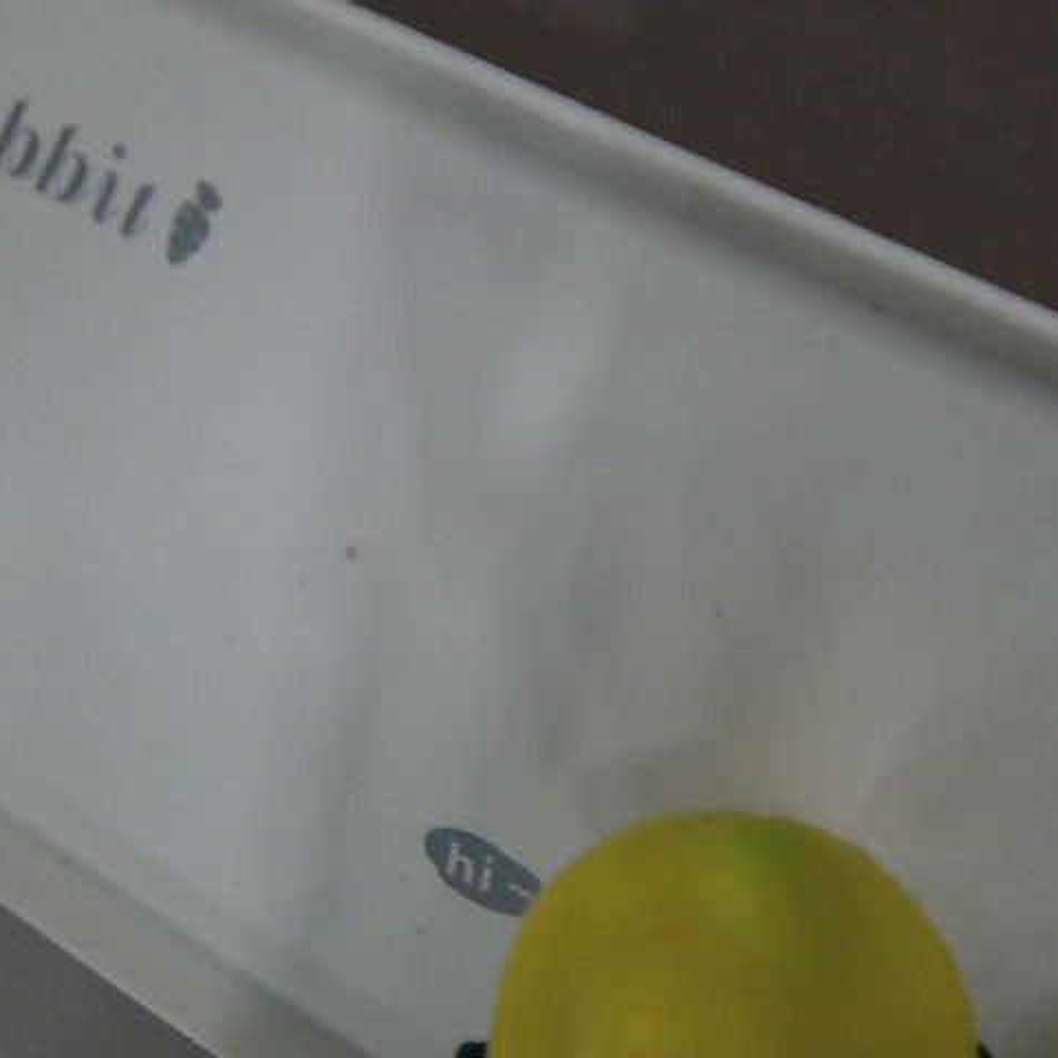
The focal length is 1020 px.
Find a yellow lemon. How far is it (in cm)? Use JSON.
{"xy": [732, 935], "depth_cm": 12.2}
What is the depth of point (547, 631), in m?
0.176
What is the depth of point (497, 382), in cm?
16.3
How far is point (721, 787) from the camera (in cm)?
17.4
